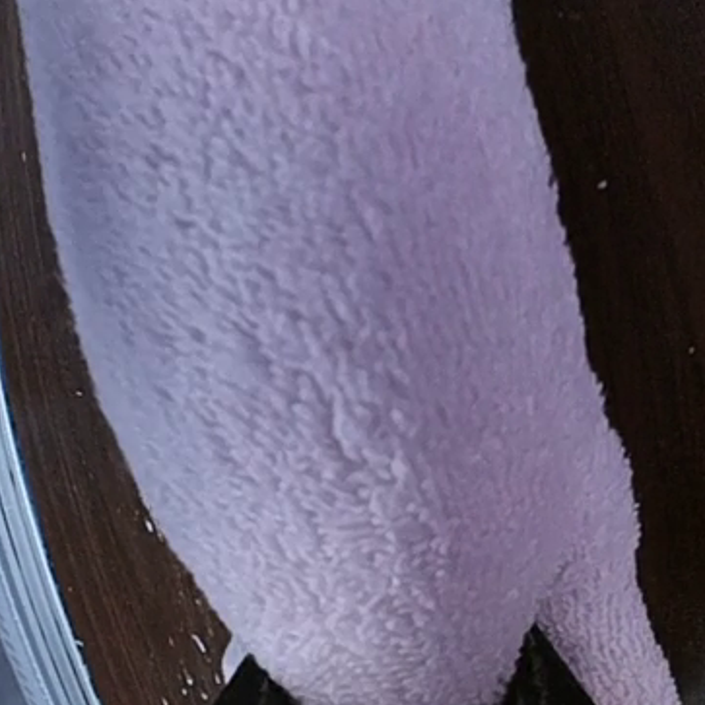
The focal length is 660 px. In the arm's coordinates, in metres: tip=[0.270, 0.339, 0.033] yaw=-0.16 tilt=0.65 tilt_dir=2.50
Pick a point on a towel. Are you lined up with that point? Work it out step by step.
Towel: at (315, 263)
Going straight down, the gripper lands at: (480, 579)
Offset right in the image ≈ 0.011 m (as if seen from straight overhead; perspective puts the point's pixel left of the landing spot)
Offset up in the image ≈ 0.062 m
Image right, in the arm's axes = (cos(yaw), sin(yaw)) = (cos(-0.16), sin(-0.16)) = (0.987, -0.159)
Image up, in the arm's axes = (-sin(yaw), cos(yaw)) = (0.159, 0.987)
Move = offset right * image right + offset up * image up = 0.011 * (0.987, -0.159) + 0.062 * (0.159, 0.987) = (0.021, 0.059) m
New position = tip + move = (0.270, 0.339) + (0.021, 0.059) = (0.291, 0.398) m
Distance to move = sqrt(0.021^2 + 0.059^2) = 0.063 m
Lined up (within 0.02 m)? 0.063 >= 0.02, so no
